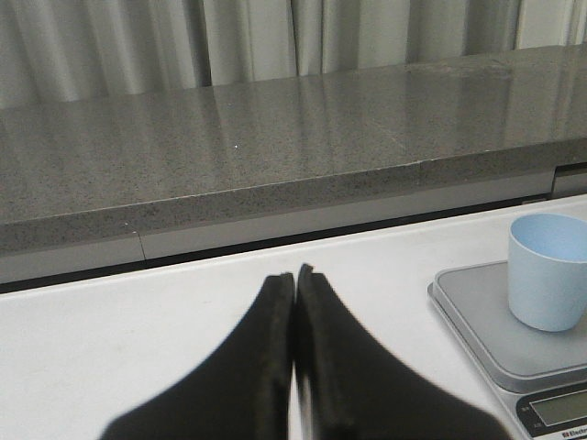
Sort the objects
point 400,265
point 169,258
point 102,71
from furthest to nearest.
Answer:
point 102,71 → point 169,258 → point 400,265

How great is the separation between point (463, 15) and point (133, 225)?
3.365ft

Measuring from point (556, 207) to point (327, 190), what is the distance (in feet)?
1.116

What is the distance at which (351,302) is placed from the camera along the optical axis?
0.495 metres

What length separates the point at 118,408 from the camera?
394 millimetres

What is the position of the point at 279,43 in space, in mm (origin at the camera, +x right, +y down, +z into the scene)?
(-37, -384, 1111)

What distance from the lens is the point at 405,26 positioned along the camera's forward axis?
1.152 m

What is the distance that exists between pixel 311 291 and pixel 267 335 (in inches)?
0.90

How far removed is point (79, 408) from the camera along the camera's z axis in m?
0.395

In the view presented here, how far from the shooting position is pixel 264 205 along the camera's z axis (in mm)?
576

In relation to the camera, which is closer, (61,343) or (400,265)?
(61,343)

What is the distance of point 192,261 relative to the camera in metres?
0.590

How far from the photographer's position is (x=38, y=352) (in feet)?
1.511

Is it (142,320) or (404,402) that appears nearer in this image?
(404,402)

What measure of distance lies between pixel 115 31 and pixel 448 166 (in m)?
0.806

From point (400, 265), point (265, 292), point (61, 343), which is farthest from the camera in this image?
point (400, 265)

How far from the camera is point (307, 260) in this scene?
1.879 feet

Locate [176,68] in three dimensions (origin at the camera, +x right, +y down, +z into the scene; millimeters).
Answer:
(-287, -320, 1100)

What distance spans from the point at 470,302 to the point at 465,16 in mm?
982

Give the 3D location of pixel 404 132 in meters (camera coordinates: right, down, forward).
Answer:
(0.172, -0.105, 0.702)

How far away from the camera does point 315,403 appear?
0.073 m

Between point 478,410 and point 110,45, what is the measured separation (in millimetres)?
1143

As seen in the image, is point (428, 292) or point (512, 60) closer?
point (428, 292)
